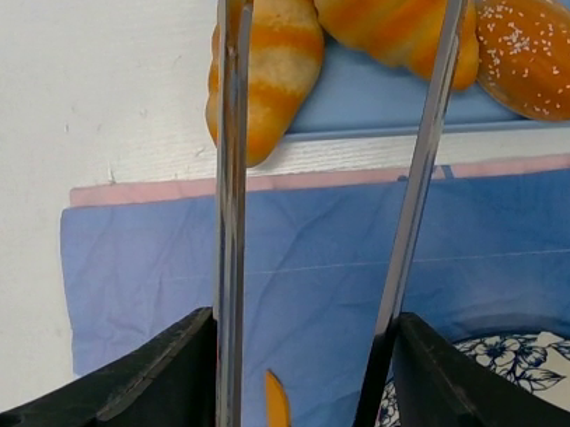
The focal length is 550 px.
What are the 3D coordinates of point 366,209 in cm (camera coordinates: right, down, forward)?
(4.9, -0.2, 32.9)

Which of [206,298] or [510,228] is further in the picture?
[206,298]

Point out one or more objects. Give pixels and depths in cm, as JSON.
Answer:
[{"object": "sugared round bun", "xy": [537, 53], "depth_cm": 27.2}, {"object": "slimmer horn-shaped bread", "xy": [263, 67], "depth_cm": 29.2}, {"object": "blue tray", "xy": [348, 107], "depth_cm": 32.9}]

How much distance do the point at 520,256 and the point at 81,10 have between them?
1.004ft

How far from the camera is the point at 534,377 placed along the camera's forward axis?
12.18 inches

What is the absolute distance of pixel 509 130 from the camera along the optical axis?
31.6cm

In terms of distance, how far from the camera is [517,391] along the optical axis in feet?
0.281

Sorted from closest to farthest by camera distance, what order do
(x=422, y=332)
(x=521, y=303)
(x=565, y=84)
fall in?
(x=422, y=332) → (x=565, y=84) → (x=521, y=303)

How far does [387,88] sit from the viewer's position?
32.5 cm

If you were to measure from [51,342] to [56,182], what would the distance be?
0.340 ft

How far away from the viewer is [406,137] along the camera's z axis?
0.325 meters

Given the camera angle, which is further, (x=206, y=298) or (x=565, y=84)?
(x=206, y=298)

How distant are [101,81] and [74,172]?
2.33 inches

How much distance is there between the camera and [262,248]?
0.339m

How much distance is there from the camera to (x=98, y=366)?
35.5 centimetres

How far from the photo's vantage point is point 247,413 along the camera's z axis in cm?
34.1

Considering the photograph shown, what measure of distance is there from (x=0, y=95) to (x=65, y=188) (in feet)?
0.233

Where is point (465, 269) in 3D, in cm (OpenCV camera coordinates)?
(10.8, 3.3, 31.9)
